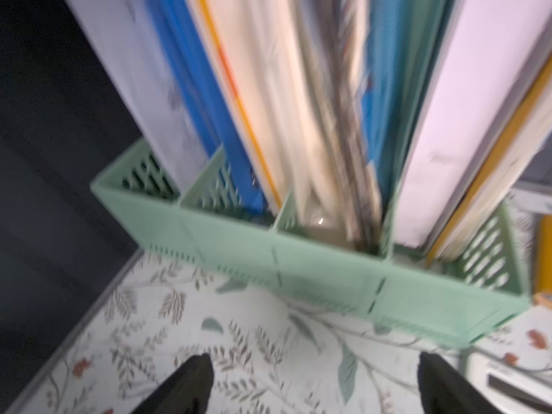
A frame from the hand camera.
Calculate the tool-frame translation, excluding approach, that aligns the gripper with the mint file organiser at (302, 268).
0.7 cm to the left, then 2.7 cm down
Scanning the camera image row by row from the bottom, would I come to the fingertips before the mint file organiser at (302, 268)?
yes
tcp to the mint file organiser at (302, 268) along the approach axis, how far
9.6 cm
